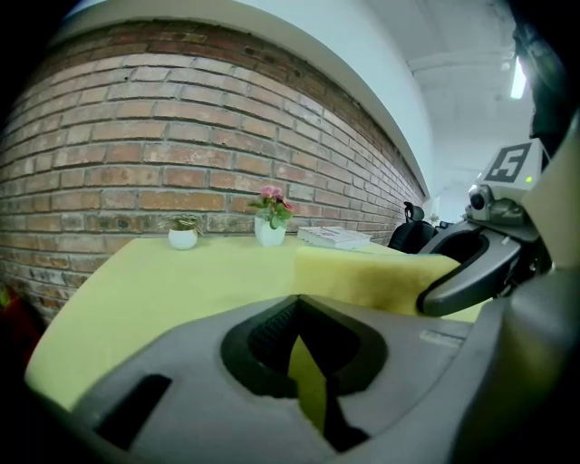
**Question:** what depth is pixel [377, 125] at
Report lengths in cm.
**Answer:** 65.7 cm

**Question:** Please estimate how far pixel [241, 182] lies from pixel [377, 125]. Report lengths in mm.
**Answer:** 913 mm

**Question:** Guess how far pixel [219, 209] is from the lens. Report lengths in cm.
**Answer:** 34.6 cm

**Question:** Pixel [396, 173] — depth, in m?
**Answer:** 0.935 m

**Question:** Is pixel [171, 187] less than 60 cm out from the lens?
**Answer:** yes

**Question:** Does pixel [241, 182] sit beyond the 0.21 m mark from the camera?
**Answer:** yes

